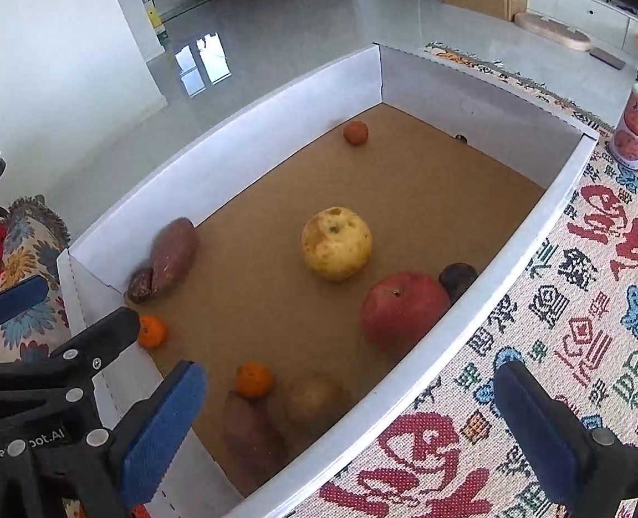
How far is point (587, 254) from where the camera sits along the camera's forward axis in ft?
0.913

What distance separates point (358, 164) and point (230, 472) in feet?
1.146

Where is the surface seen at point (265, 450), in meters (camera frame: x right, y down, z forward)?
(-0.041, 0.137, 0.217)

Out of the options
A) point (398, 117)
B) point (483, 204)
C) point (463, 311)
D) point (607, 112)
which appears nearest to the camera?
point (463, 311)

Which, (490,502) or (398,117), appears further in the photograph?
(398,117)

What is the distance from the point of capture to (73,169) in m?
1.539

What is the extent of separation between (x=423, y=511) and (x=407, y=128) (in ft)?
1.402

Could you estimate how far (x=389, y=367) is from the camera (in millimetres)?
262

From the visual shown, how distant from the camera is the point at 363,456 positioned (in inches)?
9.17

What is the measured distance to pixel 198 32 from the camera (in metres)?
2.689

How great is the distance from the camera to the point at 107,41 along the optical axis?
1.224 m

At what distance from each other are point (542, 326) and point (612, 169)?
0.927ft

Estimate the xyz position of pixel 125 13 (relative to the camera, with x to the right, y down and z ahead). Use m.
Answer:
(-1.688, -2.055, 1.977)

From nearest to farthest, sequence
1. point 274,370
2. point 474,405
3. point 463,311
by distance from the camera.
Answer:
point 463,311 → point 474,405 → point 274,370

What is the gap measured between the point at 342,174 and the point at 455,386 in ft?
0.854

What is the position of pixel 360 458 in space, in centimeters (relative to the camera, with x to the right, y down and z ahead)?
(3.0, 15.6, 23.3)

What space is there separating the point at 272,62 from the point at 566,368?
2160mm

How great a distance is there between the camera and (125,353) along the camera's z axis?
0.862ft

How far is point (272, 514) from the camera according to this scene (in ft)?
0.477

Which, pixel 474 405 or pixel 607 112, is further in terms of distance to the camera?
pixel 607 112

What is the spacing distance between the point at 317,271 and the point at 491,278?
0.147m

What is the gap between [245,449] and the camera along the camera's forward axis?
0.718 ft
